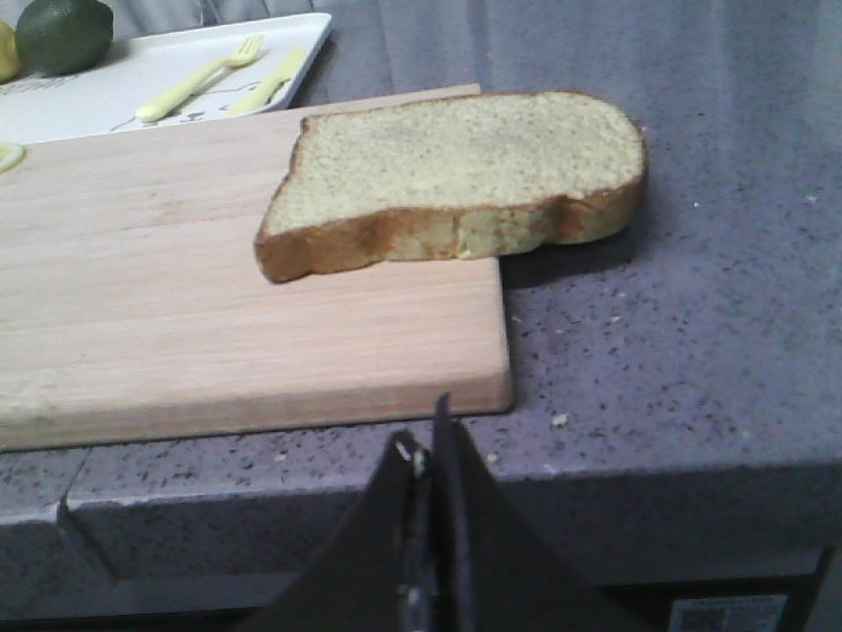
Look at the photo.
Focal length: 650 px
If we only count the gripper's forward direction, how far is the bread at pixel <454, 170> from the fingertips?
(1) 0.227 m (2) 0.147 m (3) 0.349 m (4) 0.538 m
2
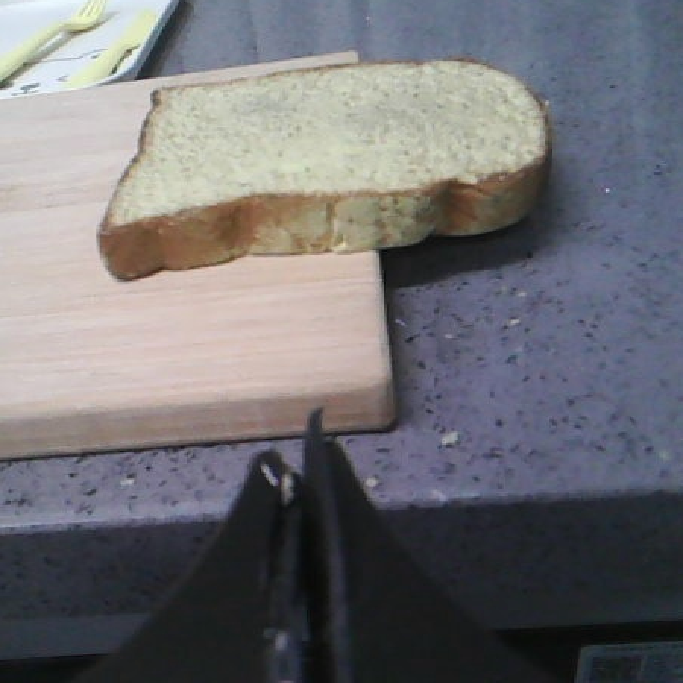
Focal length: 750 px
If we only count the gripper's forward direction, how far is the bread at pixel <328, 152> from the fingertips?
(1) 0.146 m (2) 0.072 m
1
